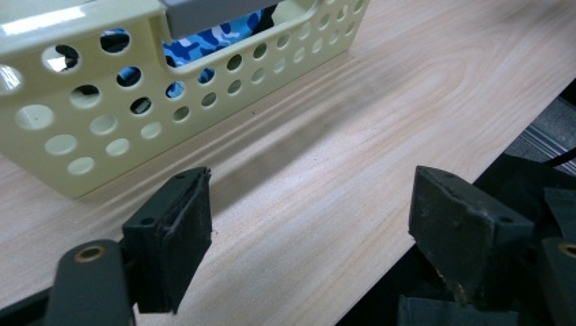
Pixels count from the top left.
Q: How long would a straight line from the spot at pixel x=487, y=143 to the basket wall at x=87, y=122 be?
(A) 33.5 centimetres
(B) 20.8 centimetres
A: B
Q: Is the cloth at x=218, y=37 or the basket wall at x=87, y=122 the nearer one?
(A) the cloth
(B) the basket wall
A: B
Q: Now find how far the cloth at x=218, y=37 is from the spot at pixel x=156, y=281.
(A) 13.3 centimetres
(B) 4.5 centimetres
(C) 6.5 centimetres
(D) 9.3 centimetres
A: A
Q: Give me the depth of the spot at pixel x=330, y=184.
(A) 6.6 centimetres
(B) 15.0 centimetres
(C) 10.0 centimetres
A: B
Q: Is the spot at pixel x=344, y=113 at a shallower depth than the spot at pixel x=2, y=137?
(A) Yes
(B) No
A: B
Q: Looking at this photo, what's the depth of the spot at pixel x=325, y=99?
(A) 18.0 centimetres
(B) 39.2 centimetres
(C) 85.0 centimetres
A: A
